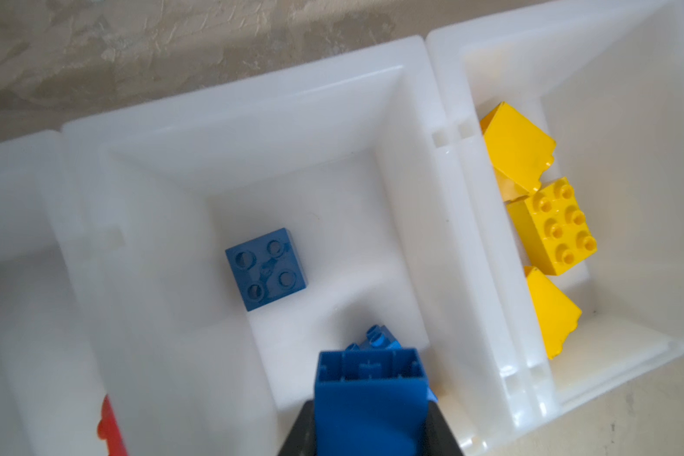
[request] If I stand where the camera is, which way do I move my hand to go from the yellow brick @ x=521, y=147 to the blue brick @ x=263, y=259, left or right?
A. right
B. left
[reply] B
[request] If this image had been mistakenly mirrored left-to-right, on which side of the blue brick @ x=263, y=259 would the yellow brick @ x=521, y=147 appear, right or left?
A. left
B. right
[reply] A
